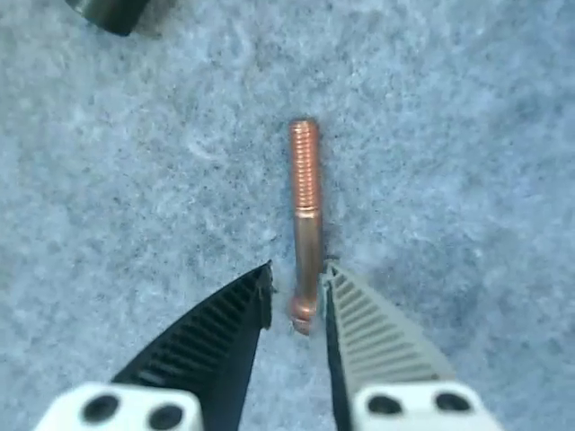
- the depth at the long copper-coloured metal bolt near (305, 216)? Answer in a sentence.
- Judging by eye, the long copper-coloured metal bolt near (305, 216) is 0.130m from the camera.
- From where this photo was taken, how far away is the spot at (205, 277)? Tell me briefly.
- The camera is separated from the spot at (205, 277) by 0.151m.
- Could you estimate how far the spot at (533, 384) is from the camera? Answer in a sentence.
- The camera's distance to the spot at (533, 384) comes out to 0.165m.
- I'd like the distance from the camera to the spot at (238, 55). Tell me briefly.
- Measured from the camera, the spot at (238, 55) is 0.118m away.
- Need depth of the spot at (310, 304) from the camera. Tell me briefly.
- The spot at (310, 304) sits 0.143m from the camera.
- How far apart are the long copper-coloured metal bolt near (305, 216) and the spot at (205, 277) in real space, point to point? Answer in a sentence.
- The distance of the long copper-coloured metal bolt near (305, 216) from the spot at (205, 277) is about 0.048m.
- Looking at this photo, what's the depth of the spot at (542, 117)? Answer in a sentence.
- The distance between the lens and the spot at (542, 117) is 0.121m.
